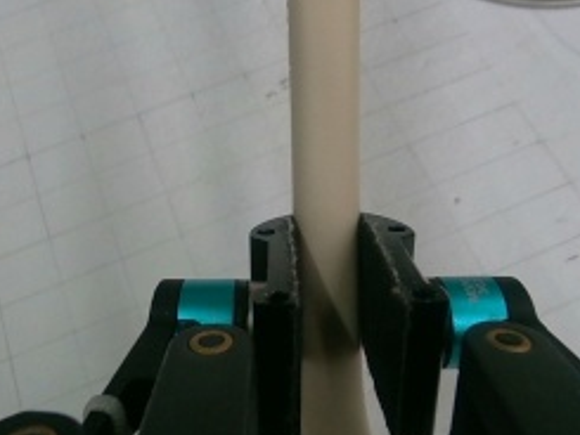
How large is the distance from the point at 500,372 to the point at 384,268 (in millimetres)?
27

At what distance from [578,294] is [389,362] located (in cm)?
13.0

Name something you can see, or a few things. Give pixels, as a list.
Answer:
- handle (323, 135)

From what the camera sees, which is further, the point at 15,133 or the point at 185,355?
the point at 15,133

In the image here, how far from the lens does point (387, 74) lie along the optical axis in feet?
0.718

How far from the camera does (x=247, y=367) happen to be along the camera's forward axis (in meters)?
0.062

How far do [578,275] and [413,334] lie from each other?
0.137 m

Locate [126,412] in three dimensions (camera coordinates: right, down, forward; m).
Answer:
(-0.022, 0.026, 0.067)

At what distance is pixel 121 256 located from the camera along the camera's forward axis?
0.190 metres

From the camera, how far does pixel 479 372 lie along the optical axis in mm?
64

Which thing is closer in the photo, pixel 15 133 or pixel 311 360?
pixel 311 360

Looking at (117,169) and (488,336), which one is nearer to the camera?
(488,336)

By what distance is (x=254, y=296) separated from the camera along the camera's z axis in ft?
0.256

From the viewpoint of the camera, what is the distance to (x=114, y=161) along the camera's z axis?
0.206 meters

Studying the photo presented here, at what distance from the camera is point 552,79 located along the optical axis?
216 mm

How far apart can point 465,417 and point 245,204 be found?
5.44 inches

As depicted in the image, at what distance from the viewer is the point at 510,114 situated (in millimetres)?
210

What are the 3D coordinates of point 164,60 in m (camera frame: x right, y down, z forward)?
(-0.055, -0.068, 0.225)
